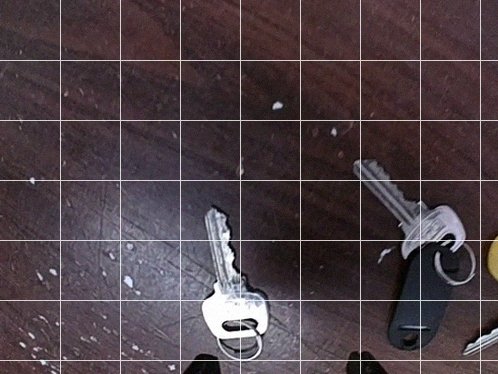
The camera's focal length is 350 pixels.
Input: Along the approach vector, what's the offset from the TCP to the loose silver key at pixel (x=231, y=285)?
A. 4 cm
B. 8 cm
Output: A
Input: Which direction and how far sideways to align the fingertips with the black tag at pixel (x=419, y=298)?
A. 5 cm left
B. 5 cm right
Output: B
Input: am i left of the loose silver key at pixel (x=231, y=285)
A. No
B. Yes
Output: A
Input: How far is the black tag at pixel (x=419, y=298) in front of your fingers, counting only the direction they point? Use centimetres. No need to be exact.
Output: 3 cm
